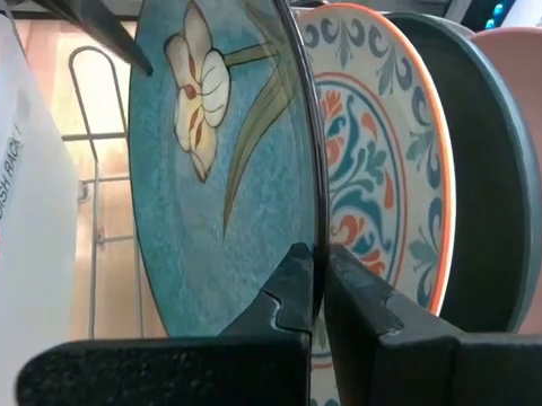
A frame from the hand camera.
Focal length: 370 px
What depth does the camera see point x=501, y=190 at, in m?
around 0.117 meters
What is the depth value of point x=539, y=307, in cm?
around 16.9 centimeters
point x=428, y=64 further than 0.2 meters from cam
no
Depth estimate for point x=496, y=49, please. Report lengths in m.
around 0.200 meters
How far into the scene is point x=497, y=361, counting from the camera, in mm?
around 34 millimeters
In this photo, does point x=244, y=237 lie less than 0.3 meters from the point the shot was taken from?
yes
